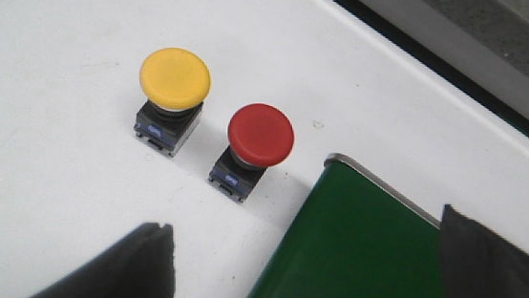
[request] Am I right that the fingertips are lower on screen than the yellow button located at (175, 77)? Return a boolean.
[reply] True.
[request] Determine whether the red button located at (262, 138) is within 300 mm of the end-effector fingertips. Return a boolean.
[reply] true
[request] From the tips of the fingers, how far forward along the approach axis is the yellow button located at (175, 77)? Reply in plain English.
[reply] Counting only the direction the gripper points, the yellow button located at (175, 77) is ahead of the jaw tips by 16.1 cm.
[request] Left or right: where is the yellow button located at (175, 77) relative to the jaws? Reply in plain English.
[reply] The side of the gripper that the yellow button located at (175, 77) is on is the left.
